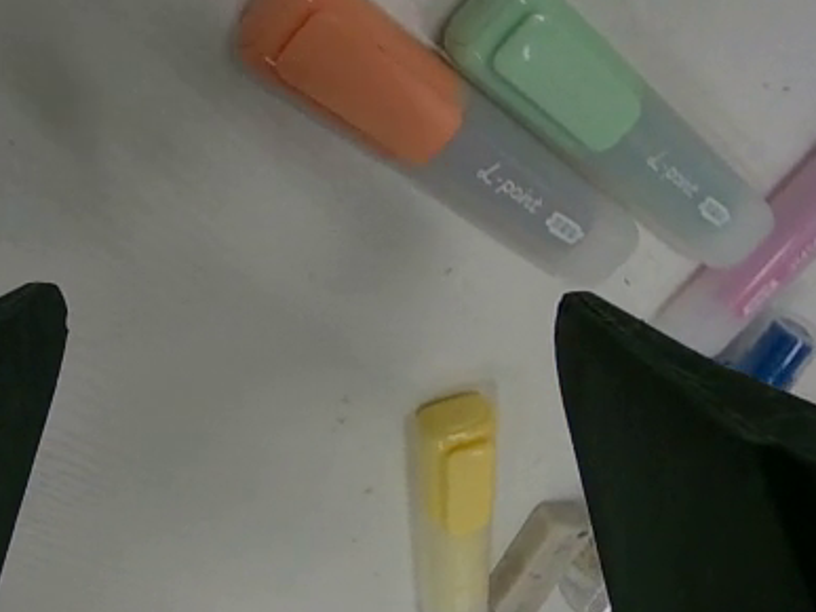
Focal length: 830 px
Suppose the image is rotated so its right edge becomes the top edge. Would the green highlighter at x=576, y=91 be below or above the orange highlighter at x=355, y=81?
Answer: Above.
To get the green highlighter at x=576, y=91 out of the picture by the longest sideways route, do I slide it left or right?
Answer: Left.
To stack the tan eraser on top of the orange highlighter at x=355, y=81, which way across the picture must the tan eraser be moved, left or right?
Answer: Left.
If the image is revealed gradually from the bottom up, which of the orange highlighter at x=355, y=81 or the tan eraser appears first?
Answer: The tan eraser.
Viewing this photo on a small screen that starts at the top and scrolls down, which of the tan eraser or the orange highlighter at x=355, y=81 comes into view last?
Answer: The tan eraser.
